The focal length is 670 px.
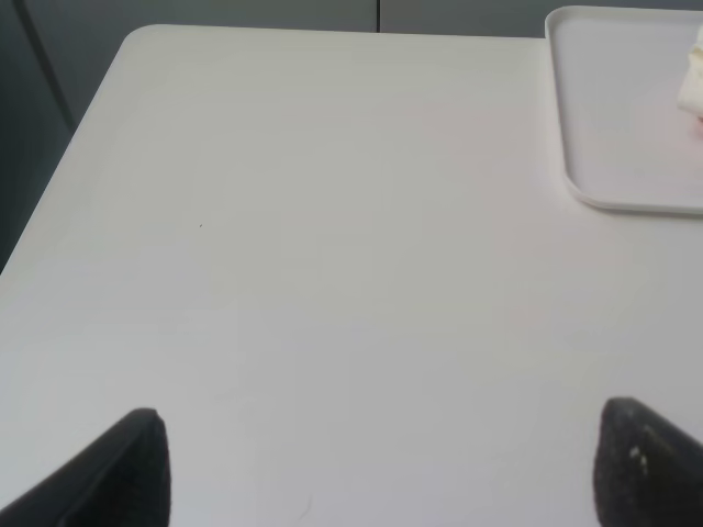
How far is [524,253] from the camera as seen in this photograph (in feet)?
1.563

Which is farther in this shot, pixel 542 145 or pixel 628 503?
pixel 542 145

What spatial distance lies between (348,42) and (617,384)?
400mm

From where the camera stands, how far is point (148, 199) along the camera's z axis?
1.660 feet

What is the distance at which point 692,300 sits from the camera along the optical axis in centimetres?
45.2

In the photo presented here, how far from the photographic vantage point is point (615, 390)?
0.408 meters

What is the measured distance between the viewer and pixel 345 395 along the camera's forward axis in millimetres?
403

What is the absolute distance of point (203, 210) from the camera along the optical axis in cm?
49.9

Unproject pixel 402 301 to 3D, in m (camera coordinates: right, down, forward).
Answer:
(0.035, 0.027, 0.449)

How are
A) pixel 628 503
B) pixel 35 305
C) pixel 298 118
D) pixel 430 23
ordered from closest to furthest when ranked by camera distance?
pixel 628 503
pixel 35 305
pixel 298 118
pixel 430 23

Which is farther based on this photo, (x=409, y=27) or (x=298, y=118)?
(x=409, y=27)

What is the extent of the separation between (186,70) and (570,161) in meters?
0.345

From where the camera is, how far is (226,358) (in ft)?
1.374

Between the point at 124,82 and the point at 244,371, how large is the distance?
320mm

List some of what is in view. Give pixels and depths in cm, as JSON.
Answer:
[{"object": "tray", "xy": [614, 132], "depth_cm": 55.9}]

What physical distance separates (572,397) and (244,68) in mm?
403

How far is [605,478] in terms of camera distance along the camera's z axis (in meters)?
0.112

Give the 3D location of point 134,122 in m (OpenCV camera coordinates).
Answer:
(-0.180, -0.117, 0.562)
